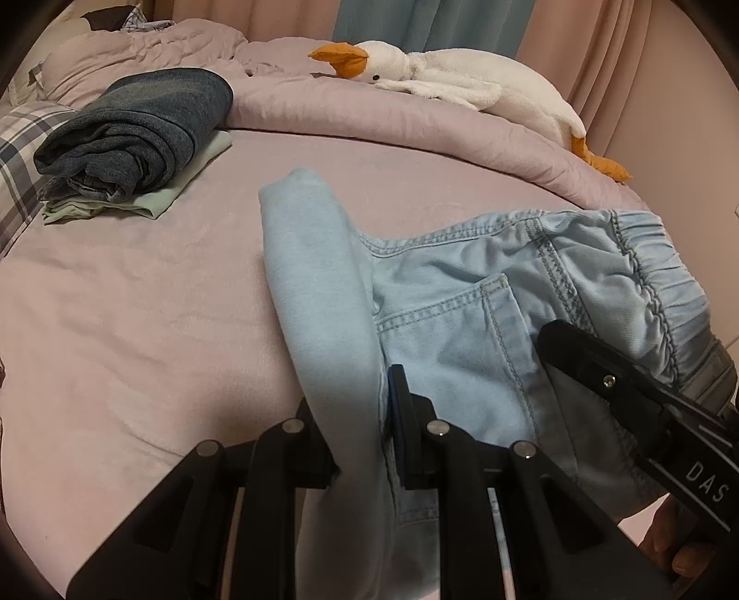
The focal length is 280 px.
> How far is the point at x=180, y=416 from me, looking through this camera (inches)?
4.5 inches
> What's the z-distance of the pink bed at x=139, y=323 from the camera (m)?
0.139 meters
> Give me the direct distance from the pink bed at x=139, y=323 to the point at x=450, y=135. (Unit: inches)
17.1 inches
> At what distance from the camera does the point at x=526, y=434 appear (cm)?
11.1 centimeters
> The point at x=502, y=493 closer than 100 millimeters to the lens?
yes
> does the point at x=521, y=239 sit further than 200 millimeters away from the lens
no
